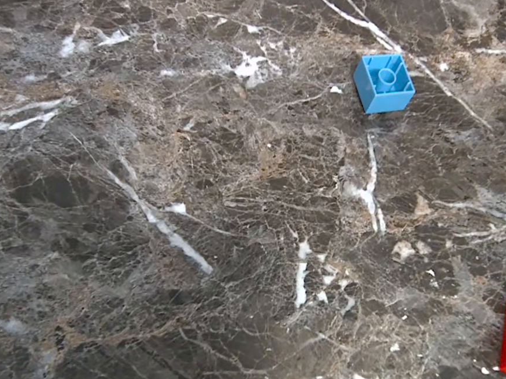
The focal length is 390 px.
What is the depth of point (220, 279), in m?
0.227
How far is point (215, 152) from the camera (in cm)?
25.3
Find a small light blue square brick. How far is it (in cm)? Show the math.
Pixel: (386, 91)
Opposite edges: (374, 56), (392, 110)
Size in the image = sqrt((392 - 374)**2 + (110 - 56)**2) = 57 px
Actual size ~ 4.0 cm
Depth = focal length * actual size / size in the image = 390 * 4.0 / 57 = 27.4 cm
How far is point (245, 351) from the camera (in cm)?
21.7
